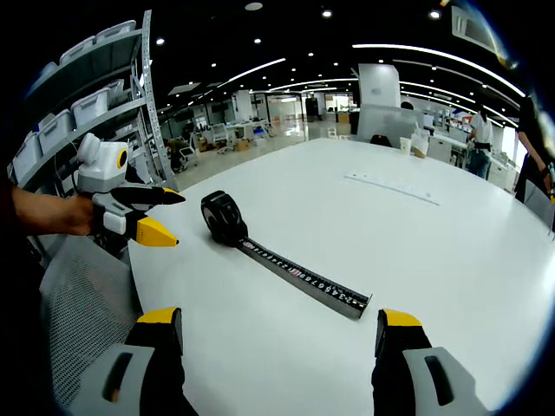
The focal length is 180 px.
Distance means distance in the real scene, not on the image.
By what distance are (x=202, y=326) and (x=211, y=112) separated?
6.130 metres

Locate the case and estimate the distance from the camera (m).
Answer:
[225, 217], 0.284 m

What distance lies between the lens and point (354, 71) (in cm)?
359.0

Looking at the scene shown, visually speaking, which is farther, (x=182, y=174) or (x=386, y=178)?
(x=182, y=174)

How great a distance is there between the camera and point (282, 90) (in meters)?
4.598

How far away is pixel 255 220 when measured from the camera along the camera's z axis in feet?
1.204

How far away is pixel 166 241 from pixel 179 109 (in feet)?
20.743

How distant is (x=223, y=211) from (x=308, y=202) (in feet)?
0.646

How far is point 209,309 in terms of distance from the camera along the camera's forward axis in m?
0.208

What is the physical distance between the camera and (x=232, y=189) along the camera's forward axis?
51.8cm

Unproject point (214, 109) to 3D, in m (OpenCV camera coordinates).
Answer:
(-2.047, -3.506, 4.741)

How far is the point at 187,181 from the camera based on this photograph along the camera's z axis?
296.1cm

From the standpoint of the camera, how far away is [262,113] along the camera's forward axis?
16.137ft

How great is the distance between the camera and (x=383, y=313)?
9.3 cm

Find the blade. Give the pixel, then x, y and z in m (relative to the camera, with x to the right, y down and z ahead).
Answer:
(303, 278), at (0.031, 0.073, 0.224)

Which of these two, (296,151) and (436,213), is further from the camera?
(296,151)

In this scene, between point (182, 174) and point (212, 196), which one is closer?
point (212, 196)

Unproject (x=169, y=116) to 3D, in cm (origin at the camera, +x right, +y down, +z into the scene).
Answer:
(-349.1, -331.5, 435.0)

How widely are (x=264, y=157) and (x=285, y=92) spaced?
17.297ft
